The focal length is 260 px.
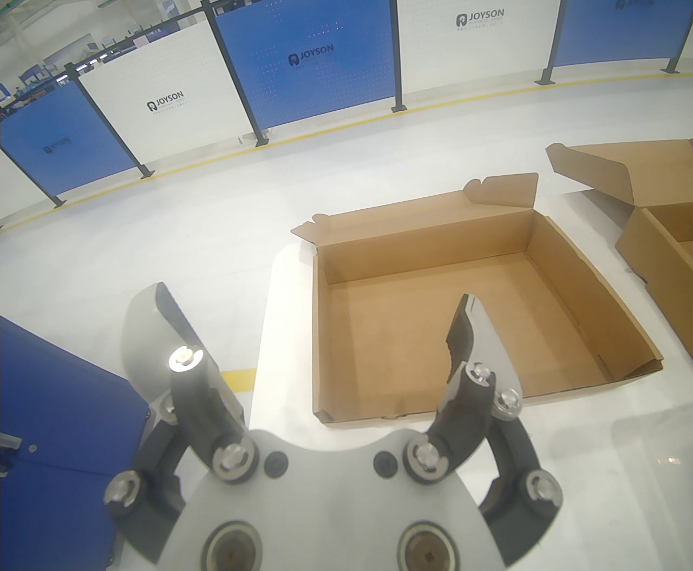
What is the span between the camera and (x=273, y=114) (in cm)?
272.0

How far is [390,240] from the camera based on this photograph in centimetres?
37.2

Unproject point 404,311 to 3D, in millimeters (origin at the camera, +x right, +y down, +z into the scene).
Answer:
(95, 36, 362)

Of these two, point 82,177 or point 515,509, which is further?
point 82,177

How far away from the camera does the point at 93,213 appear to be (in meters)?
2.723

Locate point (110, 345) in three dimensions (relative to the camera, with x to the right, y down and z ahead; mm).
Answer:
(-1318, 353, 1445)

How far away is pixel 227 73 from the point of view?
2.381 m

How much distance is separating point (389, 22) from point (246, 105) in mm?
1537

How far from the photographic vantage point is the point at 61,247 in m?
2.395

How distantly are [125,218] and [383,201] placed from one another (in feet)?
8.129

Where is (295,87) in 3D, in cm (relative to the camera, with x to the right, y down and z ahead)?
(-41.0, -197.2, 251.3)

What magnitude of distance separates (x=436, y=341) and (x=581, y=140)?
242.5 centimetres

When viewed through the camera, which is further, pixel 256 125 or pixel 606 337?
pixel 256 125

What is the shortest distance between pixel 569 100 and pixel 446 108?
1.080 meters

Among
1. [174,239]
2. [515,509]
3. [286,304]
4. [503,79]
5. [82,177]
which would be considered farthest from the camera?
[82,177]

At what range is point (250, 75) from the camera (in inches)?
94.83

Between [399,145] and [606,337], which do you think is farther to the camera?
[399,145]

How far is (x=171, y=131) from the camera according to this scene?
2.755 m

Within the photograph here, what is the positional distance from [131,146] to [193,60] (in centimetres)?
128.5

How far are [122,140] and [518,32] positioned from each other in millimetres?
4199

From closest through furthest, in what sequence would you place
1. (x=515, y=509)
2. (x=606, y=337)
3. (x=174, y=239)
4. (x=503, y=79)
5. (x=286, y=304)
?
(x=515, y=509)
(x=606, y=337)
(x=286, y=304)
(x=174, y=239)
(x=503, y=79)

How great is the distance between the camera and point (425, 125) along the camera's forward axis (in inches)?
91.73

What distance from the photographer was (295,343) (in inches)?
14.45
